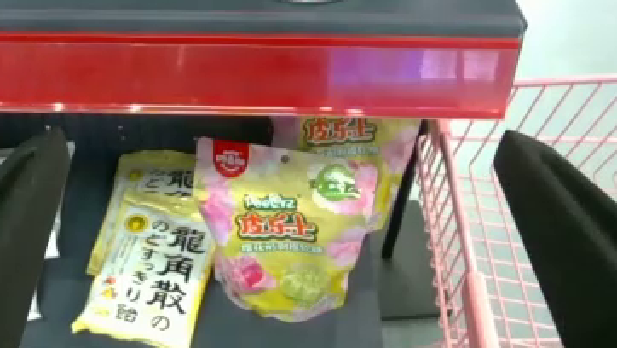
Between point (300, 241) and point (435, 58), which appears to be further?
point (300, 241)

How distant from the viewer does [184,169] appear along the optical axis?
72.0cm

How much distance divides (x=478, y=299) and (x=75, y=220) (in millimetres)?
489

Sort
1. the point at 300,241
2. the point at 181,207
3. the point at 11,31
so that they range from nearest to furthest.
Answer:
the point at 11,31 → the point at 300,241 → the point at 181,207

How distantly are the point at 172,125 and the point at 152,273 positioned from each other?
0.675 ft

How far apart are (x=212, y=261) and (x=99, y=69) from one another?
15.79 inches

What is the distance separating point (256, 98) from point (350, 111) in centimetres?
4.8

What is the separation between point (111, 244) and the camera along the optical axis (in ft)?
2.07

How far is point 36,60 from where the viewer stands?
263 millimetres

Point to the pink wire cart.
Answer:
(469, 306)

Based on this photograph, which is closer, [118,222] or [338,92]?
[338,92]

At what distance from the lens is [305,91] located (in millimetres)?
282

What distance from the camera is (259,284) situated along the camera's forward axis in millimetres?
585

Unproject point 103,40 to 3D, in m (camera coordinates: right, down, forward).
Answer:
(-0.101, -0.066, 0.263)

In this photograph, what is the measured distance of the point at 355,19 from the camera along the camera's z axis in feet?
0.90

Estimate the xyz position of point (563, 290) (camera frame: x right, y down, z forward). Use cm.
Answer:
(4.7, 2.2, 11.3)

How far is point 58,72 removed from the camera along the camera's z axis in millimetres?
266

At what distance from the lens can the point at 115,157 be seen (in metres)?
0.74
